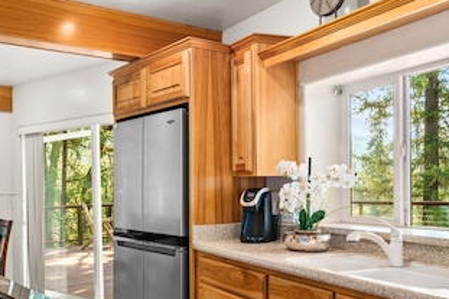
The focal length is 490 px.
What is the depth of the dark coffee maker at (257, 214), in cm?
299.6
